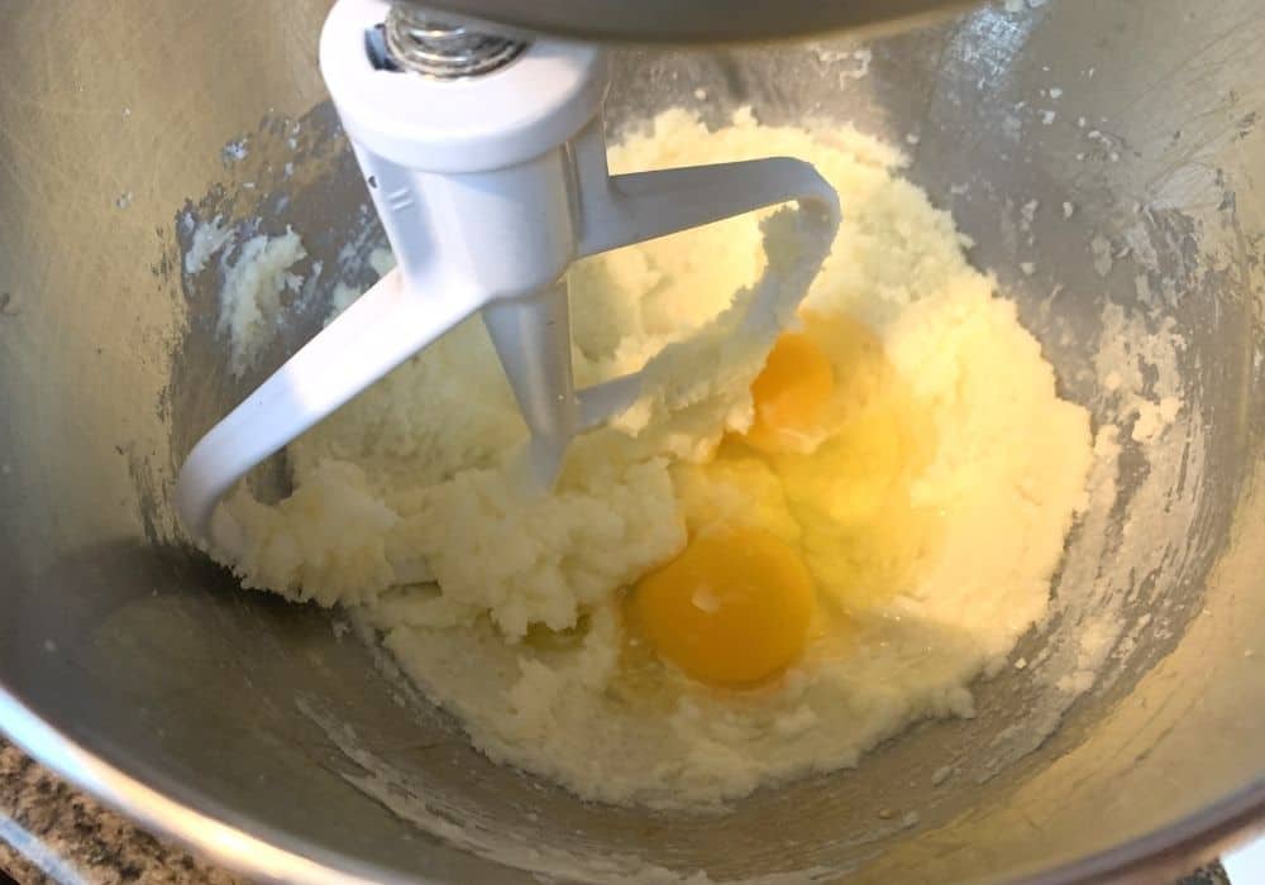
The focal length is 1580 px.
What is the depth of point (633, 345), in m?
0.369
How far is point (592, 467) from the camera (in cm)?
34.6
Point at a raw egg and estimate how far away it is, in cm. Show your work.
Position in the image: (728, 607)
Opposite edges: (633, 621), (814, 594)
Apparent size = sqrt((814 - 633)**2 + (621 - 594)**2) = 183 px
Actual size ~ 3.9 cm
Distance from the camera = focal length * actual size / apparent size = 1580 * 3.9 / 183 = 33.7 cm
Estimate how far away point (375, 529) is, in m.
0.323
